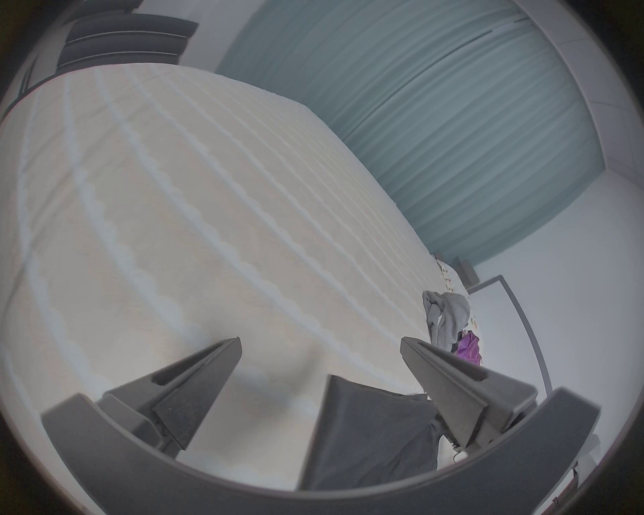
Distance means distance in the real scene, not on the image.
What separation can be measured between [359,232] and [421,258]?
0.583m

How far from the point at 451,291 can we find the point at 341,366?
1130 millimetres

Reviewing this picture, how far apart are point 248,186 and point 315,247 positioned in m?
0.130

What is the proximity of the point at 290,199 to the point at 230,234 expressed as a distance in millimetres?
133

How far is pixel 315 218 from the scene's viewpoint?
0.978 feet

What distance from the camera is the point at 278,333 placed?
156mm

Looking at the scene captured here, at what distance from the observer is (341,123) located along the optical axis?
1144mm

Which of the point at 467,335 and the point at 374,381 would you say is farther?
the point at 467,335

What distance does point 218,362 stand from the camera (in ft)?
0.238

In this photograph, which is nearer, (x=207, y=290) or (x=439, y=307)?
(x=207, y=290)

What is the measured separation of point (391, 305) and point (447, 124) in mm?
1416

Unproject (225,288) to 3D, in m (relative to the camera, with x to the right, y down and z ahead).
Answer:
(-0.085, 0.028, 0.143)

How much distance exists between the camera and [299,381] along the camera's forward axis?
143mm

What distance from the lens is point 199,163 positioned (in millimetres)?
178

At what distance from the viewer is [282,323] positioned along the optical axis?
164mm

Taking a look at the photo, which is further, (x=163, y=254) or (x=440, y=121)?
(x=440, y=121)

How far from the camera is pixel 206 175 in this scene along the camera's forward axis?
0.180 m

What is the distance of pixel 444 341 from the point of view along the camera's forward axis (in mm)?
376

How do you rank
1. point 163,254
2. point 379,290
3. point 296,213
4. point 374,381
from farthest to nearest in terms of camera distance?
point 379,290
point 296,213
point 374,381
point 163,254

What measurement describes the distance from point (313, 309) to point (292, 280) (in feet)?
0.137

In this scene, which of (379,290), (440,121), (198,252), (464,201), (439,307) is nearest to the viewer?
(198,252)

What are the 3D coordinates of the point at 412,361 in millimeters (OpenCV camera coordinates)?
(49, 55, 77)

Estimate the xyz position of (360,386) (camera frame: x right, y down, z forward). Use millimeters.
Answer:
(46, 153, 174)
